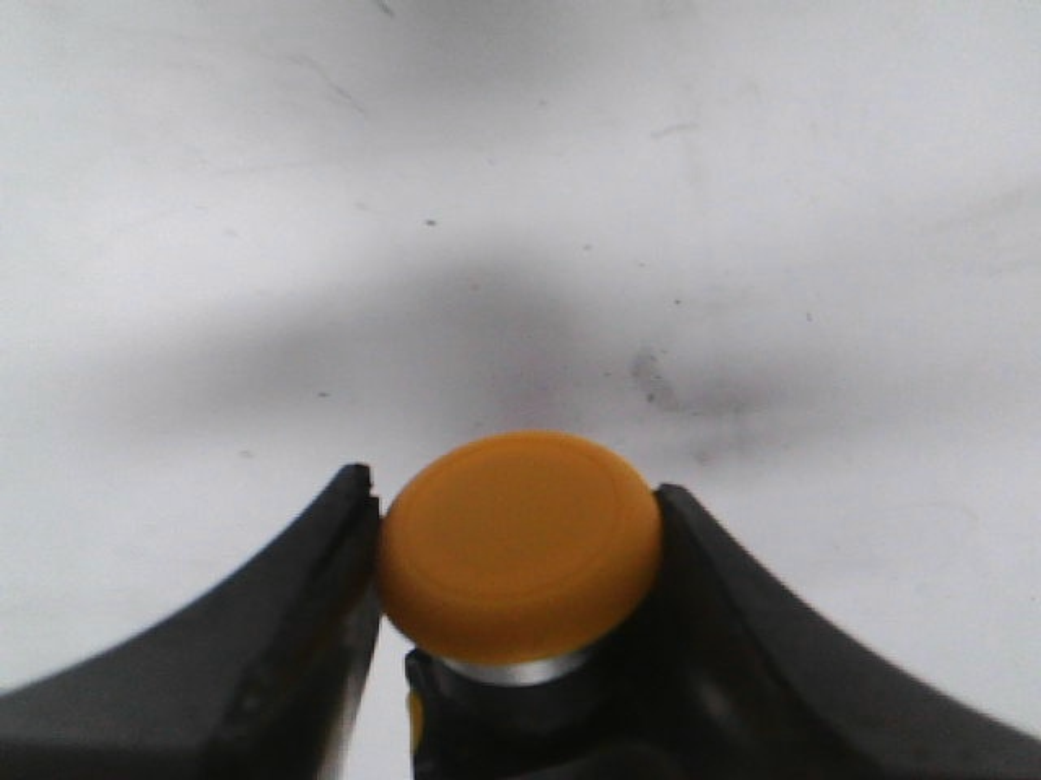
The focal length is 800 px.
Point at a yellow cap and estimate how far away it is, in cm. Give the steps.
Location: (522, 543)
Edge pixels: (381, 547), (659, 547)
Apparent size = 659 - 381 = 278 px
Physical size ~ 3.7 cm
Depth = focal length * physical size / apparent size = 800 * 3.7 / 278 = 10.6 cm
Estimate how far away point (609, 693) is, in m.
0.11
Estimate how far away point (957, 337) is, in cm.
18.2
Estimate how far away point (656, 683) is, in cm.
10.5
